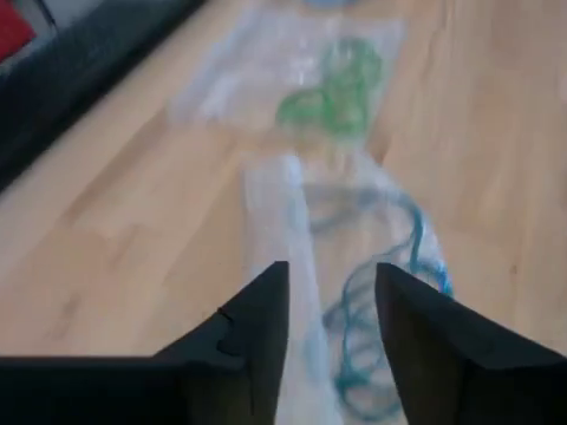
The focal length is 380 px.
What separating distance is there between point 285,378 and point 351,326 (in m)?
0.04

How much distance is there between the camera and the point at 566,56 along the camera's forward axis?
29.0 centimetres

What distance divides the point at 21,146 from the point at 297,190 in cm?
19.7

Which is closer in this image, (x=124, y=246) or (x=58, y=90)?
(x=124, y=246)

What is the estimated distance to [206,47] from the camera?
0.34 m

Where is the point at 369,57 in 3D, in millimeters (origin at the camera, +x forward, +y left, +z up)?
(311, -70, 127)

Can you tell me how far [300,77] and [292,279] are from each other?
0.17 meters

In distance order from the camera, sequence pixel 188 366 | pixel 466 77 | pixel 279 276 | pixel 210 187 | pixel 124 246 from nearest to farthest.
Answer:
pixel 188 366 < pixel 279 276 < pixel 124 246 < pixel 210 187 < pixel 466 77

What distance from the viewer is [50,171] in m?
0.27

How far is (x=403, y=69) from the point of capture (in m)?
0.30

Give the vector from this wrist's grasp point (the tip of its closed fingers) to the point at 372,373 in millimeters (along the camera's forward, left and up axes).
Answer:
(61, -26, -53)

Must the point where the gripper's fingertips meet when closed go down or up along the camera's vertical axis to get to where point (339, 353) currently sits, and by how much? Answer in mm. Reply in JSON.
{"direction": "down", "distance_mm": 46}

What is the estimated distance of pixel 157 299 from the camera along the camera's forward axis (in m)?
0.20

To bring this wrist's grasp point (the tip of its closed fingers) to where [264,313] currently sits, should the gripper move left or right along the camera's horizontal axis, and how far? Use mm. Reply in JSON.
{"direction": "left", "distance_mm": 18}

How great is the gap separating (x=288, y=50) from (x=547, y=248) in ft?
0.81

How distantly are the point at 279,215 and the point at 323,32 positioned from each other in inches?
7.94

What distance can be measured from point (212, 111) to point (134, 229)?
0.11 meters

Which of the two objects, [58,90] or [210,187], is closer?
[210,187]

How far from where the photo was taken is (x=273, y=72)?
12.21 inches

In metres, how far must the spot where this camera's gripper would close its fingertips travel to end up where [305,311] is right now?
0.09

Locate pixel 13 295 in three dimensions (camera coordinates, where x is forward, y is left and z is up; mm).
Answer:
(215, 149, -46)

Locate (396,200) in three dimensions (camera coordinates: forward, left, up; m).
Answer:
(0.225, -0.067, 0.007)

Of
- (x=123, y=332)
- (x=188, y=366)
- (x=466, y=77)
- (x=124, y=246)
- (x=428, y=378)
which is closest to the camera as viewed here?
(x=188, y=366)

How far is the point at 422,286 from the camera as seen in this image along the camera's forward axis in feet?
0.28

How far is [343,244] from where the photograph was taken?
0.21 m

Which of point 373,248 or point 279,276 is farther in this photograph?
point 373,248

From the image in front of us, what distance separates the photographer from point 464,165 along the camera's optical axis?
9.28 inches
